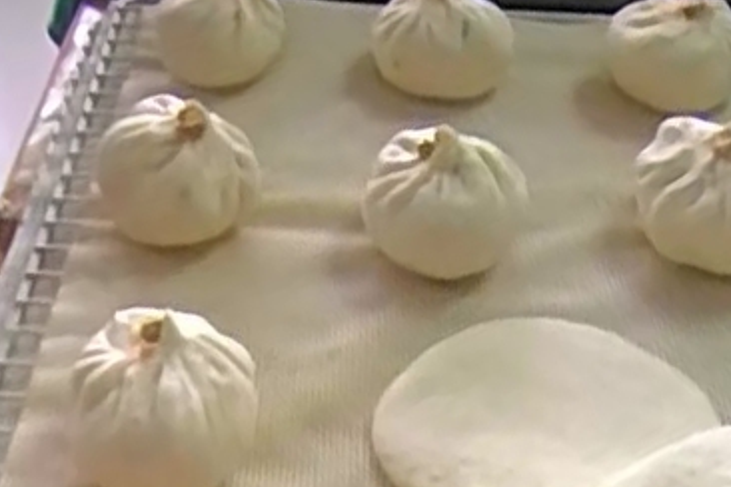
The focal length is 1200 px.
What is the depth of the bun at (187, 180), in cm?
44.2
